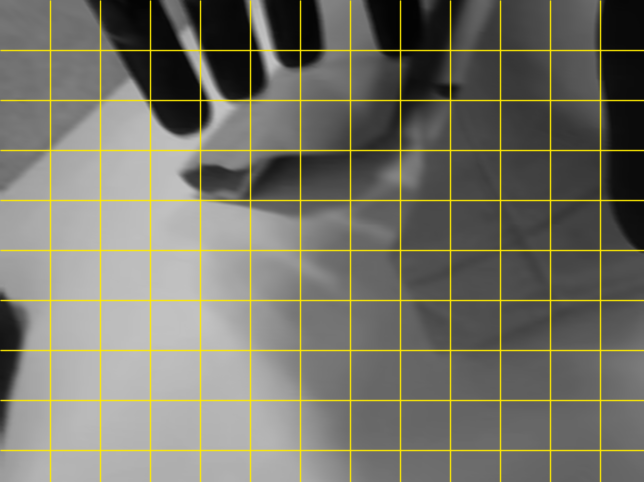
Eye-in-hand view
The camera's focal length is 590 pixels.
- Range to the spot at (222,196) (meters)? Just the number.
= 0.282
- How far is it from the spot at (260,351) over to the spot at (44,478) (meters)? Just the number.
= 0.090
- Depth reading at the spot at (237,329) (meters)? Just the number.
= 0.208
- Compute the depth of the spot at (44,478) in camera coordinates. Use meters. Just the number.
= 0.216
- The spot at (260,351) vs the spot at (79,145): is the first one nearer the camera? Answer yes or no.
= Yes
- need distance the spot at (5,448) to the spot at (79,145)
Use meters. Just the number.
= 0.357
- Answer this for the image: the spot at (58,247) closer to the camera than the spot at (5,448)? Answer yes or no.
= No
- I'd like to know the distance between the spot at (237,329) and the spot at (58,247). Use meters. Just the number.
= 0.213
